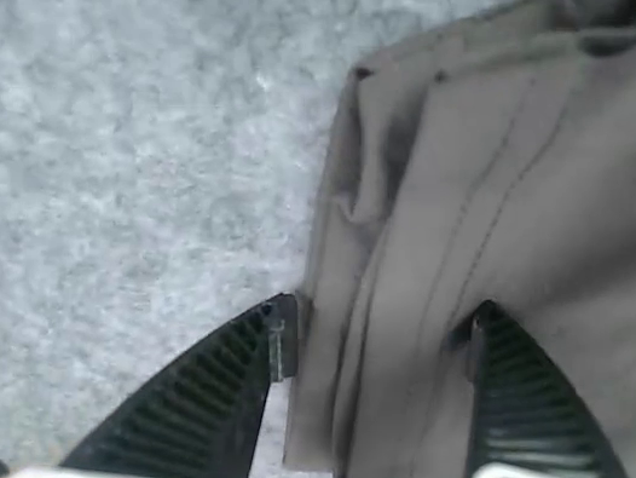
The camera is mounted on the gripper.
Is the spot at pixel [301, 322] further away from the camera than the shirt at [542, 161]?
yes

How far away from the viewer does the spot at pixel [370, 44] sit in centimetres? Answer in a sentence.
The spot at pixel [370, 44] sits about 10.1 cm away.

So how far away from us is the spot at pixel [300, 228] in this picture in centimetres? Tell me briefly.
Depth: 12.3 cm.

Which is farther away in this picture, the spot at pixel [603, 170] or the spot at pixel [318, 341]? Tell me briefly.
The spot at pixel [318, 341].

